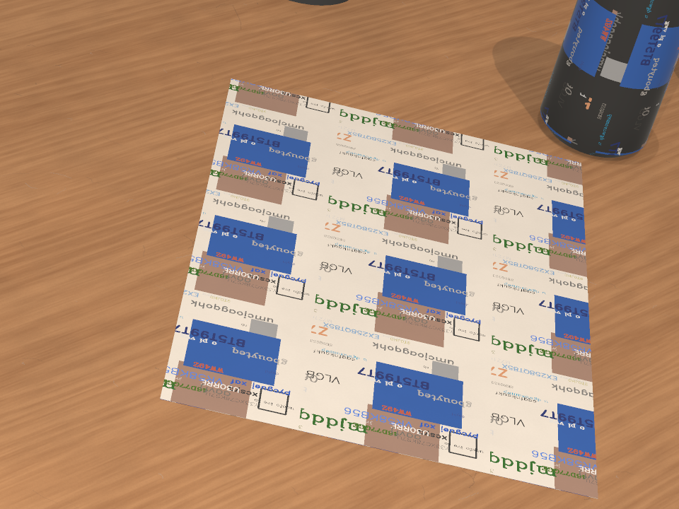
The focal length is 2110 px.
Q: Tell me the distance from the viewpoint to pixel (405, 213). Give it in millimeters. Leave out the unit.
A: 1145
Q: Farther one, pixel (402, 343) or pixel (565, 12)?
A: pixel (565, 12)
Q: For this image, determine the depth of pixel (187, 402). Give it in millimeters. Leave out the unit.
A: 974
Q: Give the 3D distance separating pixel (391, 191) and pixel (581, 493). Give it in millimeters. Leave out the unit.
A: 241
